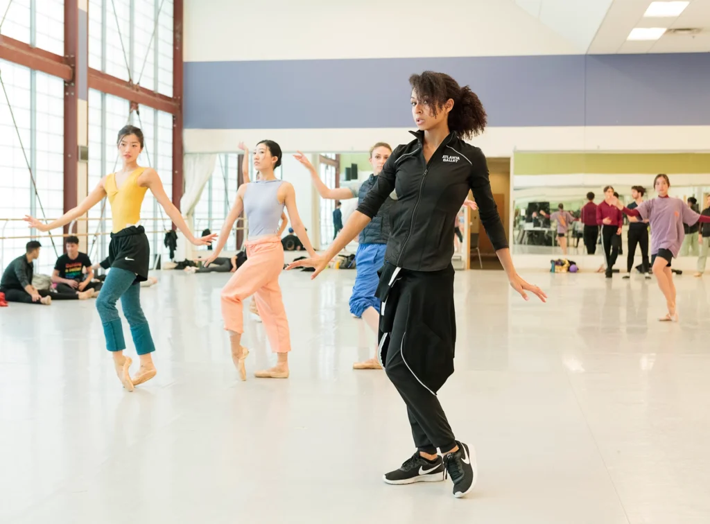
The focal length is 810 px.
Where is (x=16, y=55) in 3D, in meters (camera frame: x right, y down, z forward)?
(-5.36, -3.26, 12.77)

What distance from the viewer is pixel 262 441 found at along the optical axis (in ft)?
13.6

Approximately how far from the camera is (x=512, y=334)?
815cm

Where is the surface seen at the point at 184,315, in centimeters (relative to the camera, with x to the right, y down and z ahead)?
(-200, 62, 949)

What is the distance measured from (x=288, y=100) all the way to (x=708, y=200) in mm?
10024

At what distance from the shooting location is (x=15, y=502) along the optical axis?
3211 millimetres

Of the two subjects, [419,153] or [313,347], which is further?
[313,347]

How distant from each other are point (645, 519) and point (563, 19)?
1585 centimetres

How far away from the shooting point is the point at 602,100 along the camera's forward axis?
1873cm

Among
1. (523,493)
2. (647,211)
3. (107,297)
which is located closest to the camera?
(523,493)

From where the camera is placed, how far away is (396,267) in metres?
3.44

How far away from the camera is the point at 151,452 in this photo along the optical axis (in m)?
3.94

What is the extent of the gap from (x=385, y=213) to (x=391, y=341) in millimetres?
2613

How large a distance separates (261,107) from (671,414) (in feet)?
52.9

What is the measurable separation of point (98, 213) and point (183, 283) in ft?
9.74

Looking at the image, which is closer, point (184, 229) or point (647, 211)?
point (184, 229)

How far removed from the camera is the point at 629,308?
1075cm

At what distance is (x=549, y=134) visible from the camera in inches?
744

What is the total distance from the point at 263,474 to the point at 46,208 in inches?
461

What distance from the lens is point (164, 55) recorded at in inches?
759

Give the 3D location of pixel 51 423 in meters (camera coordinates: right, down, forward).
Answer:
(-1.68, 0.90, 4.46)

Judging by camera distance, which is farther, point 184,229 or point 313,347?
point 313,347

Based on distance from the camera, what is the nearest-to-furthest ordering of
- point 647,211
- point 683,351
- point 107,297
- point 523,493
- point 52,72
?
point 523,493, point 107,297, point 683,351, point 647,211, point 52,72
